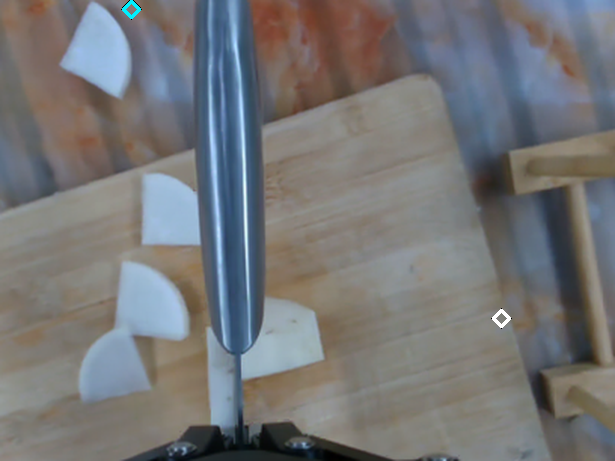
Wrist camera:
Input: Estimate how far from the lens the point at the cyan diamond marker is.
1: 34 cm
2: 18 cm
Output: 1
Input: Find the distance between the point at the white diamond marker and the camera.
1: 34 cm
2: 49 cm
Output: 1
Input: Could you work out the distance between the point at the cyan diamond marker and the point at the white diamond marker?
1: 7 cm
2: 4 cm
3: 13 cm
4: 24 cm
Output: 4
